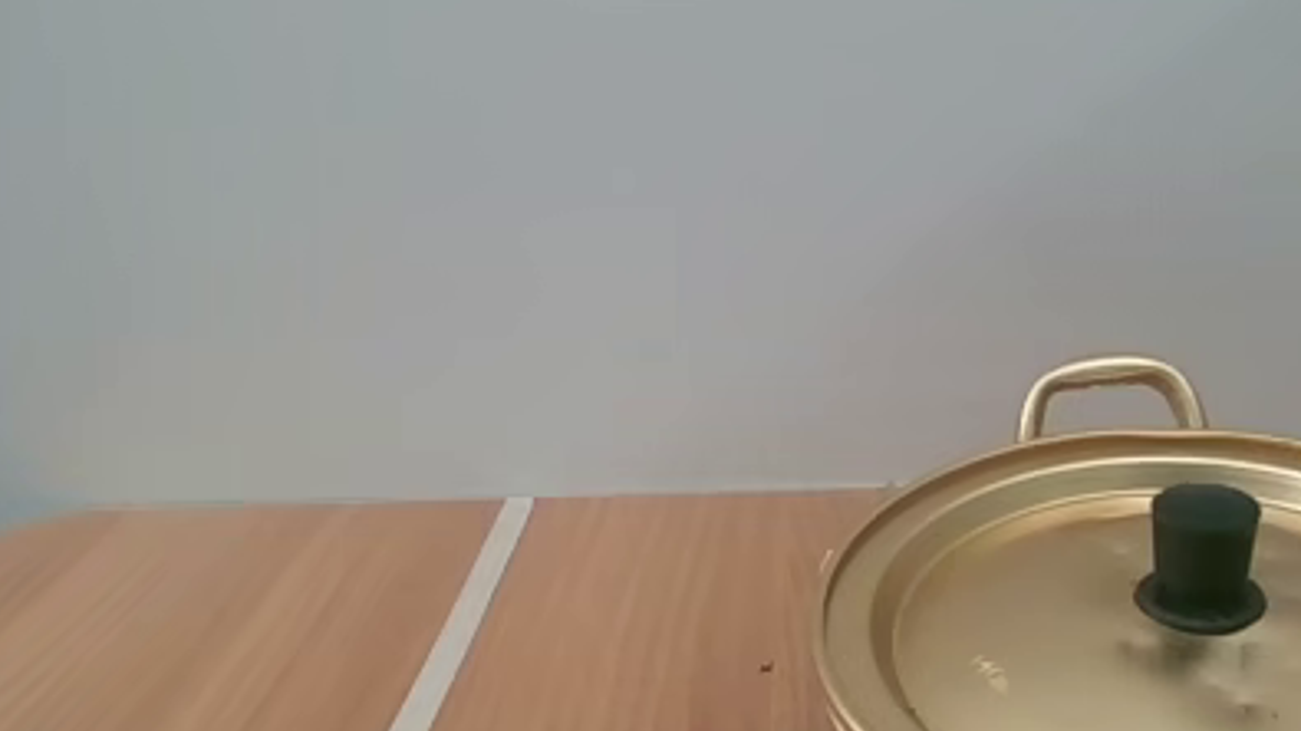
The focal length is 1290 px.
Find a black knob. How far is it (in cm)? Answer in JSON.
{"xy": [1203, 551], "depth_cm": 26.5}
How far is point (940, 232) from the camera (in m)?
0.448
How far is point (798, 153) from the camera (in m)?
0.435
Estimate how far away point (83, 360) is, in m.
0.480
